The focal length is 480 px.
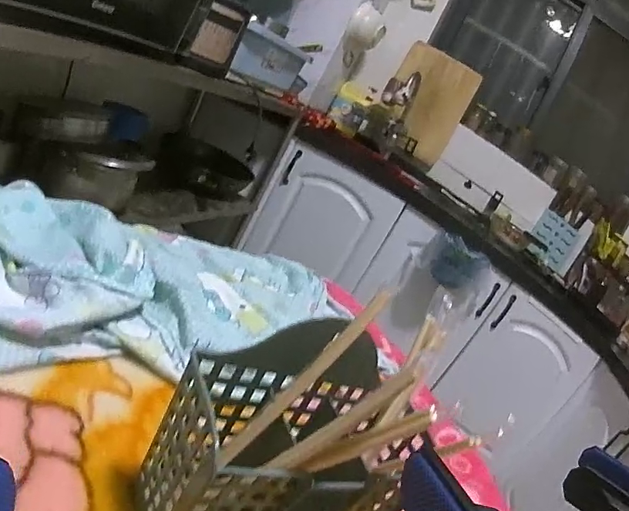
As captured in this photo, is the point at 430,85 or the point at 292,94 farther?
the point at 430,85

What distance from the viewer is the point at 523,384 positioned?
1.434m

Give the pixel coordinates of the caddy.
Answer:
[264,450]

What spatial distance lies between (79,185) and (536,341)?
1363mm

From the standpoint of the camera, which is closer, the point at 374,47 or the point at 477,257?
the point at 477,257

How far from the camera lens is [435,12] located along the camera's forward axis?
185.7 cm

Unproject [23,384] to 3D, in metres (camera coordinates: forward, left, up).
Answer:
(0.295, 0.214, -0.092)

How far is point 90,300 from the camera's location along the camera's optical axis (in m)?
0.366

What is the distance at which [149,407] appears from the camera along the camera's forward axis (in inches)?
13.75

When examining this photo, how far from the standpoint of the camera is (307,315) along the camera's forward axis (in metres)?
0.614

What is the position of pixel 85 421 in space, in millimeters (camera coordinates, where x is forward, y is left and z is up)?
(300, 163, -119)

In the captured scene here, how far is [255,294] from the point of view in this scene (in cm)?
57.1

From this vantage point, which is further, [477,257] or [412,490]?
[477,257]

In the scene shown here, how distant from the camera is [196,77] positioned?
0.894 metres

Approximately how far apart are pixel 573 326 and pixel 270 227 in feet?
3.509

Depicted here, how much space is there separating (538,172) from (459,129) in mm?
383

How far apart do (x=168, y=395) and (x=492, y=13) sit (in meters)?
2.274

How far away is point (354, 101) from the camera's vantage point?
1.914 meters
